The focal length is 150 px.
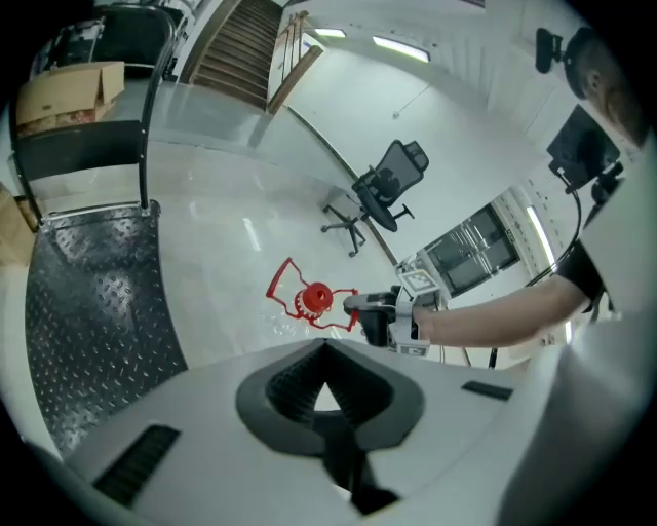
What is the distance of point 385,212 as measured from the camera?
1.427 meters

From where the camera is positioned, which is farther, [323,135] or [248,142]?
[323,135]

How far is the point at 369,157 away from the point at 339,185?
124.0 cm

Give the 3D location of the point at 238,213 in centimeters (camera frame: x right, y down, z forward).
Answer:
(-58.6, -33.0, 93.9)

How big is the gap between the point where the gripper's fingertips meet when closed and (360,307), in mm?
207

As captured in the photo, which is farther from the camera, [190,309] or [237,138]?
[237,138]

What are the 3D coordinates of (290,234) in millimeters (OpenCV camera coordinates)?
(-277, -211, 1165)

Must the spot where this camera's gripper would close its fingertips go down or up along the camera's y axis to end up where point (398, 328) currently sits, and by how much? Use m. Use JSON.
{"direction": "down", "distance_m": 0.060}

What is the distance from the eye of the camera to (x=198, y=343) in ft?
1.600

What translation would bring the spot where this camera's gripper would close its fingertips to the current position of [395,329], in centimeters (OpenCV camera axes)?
(11.1, 6.2, 13.1)

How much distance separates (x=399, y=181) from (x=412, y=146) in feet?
1.256

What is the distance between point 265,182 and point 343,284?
103.0 centimetres

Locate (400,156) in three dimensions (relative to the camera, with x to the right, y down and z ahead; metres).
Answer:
(0.751, -1.062, 1.297)

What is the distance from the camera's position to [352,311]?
12.70 inches

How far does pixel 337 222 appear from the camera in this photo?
178.6 cm

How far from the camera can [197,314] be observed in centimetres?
53.8

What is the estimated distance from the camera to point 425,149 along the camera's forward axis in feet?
5.753

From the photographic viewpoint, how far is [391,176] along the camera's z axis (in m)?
1.433

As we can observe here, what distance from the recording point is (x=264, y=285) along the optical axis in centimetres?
82.2

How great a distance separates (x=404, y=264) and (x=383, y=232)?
0.619 m

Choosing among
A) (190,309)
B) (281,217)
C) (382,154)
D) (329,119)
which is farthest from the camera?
(329,119)

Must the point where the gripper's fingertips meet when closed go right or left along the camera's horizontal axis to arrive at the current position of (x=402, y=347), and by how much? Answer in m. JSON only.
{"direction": "right", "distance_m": 0.119}

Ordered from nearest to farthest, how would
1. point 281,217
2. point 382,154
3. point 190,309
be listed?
point 190,309 < point 281,217 < point 382,154

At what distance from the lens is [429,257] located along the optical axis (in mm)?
4201

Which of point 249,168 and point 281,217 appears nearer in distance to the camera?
point 249,168

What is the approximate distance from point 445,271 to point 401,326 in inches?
199.45

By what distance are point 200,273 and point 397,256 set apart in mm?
2426
